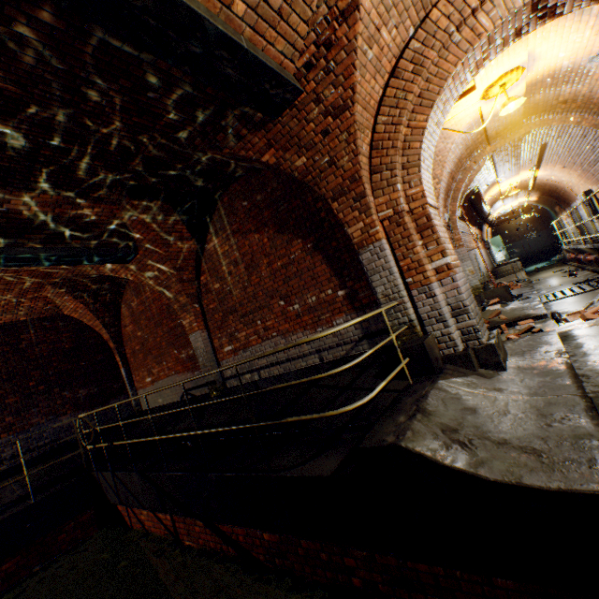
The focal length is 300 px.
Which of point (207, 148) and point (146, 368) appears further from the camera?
point (146, 368)

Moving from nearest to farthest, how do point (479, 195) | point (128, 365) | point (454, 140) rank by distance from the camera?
point (454, 140) < point (128, 365) < point (479, 195)

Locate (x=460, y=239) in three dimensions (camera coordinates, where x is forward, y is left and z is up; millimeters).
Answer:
(9680, -5218, 1951)

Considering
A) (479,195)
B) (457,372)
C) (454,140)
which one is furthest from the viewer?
(479,195)

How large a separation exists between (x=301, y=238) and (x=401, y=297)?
6.97ft

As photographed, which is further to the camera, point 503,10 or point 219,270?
point 219,270

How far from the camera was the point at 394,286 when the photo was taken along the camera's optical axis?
4.45 meters

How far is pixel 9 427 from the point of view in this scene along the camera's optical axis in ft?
25.6

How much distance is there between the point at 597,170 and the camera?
10.4 meters

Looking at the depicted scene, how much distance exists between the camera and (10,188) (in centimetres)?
427

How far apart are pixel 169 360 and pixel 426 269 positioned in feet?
24.5

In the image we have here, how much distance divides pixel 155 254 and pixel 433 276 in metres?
5.78

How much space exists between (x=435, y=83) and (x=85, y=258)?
6873mm

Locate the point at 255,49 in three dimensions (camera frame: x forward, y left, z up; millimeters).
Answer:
(3193, 474, 2669)

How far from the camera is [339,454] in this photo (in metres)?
3.28

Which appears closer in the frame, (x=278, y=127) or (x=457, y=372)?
(x=457, y=372)

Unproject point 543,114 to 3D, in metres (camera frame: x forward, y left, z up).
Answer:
(7.92, -6.45, 4.89)

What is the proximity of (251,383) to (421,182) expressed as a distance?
5.13 metres

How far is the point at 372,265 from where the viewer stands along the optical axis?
4.59 m

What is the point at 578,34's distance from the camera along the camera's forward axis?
497 cm

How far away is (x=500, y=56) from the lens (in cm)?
501

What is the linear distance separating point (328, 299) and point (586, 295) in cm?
676

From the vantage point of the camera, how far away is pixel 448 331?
4.18 m
